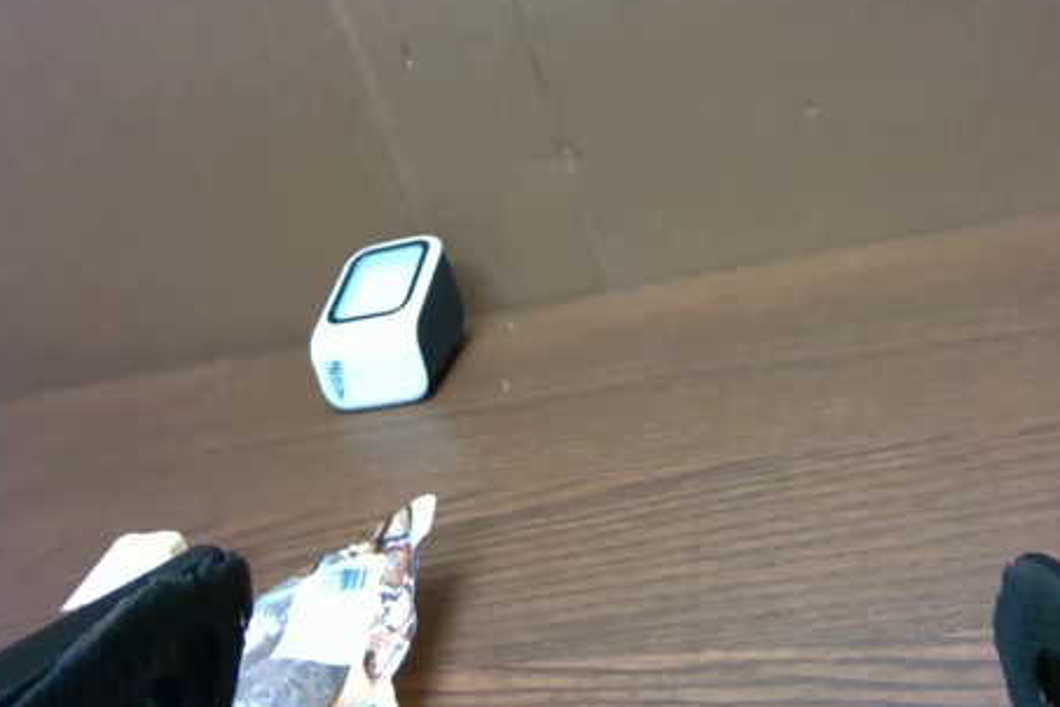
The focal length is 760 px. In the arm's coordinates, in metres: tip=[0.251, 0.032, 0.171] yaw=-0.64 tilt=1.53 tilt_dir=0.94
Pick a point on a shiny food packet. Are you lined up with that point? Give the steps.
Shiny food packet: at (328, 633)
Spot straight below the gripper: below the picture
Error right in the picture ≈ -0.183 m
Error up in the picture ≈ 0.163 m
Picture right, in the arm's axes = (cos(yaw), sin(yaw)) = (cos(-0.64), sin(-0.64)) = (0.802, -0.597)
Picture up, in the arm's axes = (-sin(yaw), cos(yaw)) = (0.597, 0.802)
Move = error right · picture right + error up · picture up = -0.183 · (0.802, -0.597) + 0.163 · (0.597, 0.802) = (-0.049, 0.240) m
Goal = tip + move = (0.251, 0.032) + (-0.049, 0.240) = (0.202, 0.272) m
Length of the move = √((-0.049)² + 0.240²) = 0.245 m
Lined up (within 0.02 m)? 0.245 ≥ 0.02, so no
